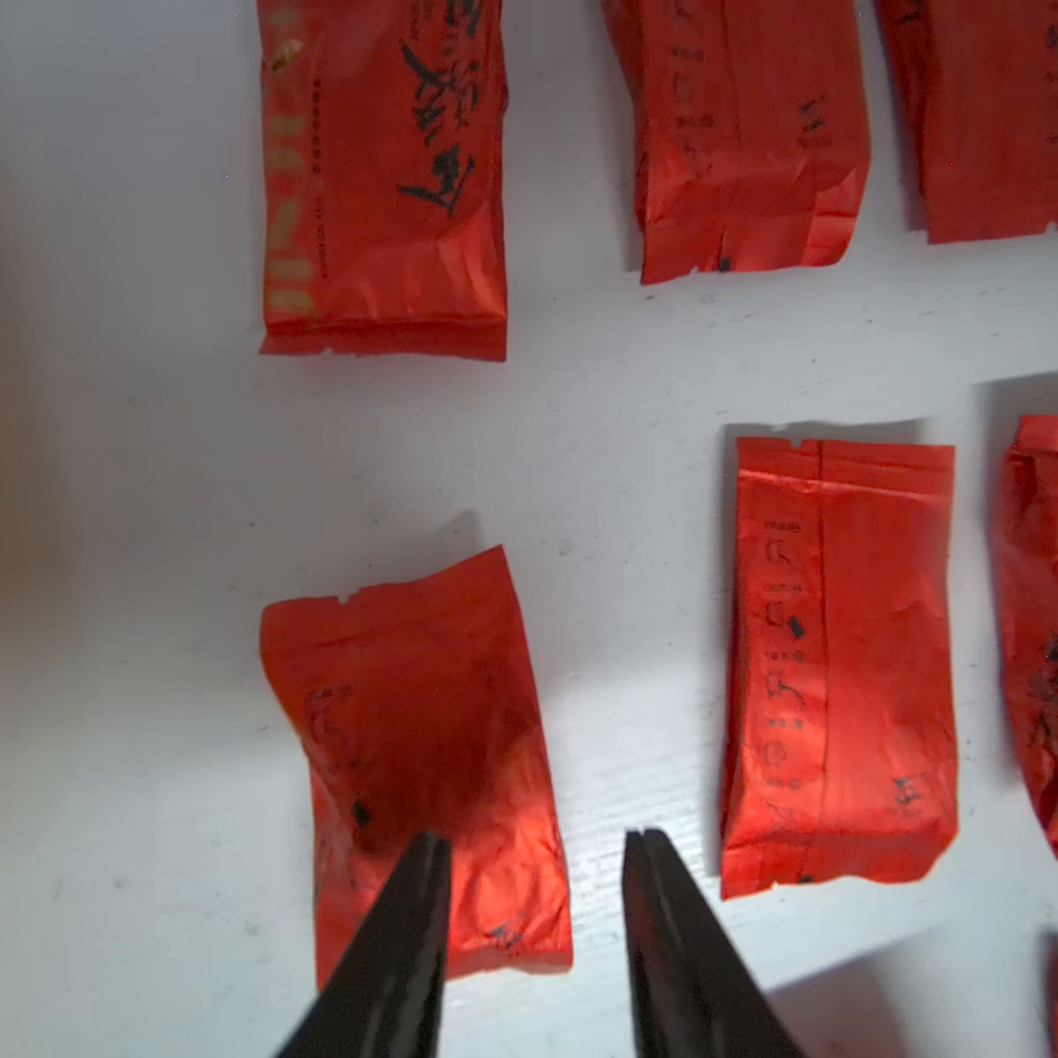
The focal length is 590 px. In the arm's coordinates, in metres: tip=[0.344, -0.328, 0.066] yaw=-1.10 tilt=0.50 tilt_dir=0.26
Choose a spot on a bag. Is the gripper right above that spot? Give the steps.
Bag: pixel (419, 733)
Going straight down, the gripper lands at: (526, 774)
Offset right in the image ≈ -0.022 m
Offset up in the image ≈ 0.010 m
Image right, in the arm's axes = (cos(yaw), sin(yaw)) = (cos(-1.10), sin(-1.10)) = (0.454, -0.891)
Image up, in the arm's axes = (-sin(yaw), cos(yaw)) = (0.891, 0.454)
Move = offset right * image right + offset up * image up = -0.022 * (0.454, -0.891) + 0.010 * (0.891, 0.454) = (-0.001, 0.024) m
New position = tip + move = (0.344, -0.328) + (-0.001, 0.024) = (0.343, -0.304) m
Distance to move = sqrt((-0.001)^2 + 0.024^2) = 0.024 m
Lined up (within 0.02 m)? 0.024 >= 0.02, so no
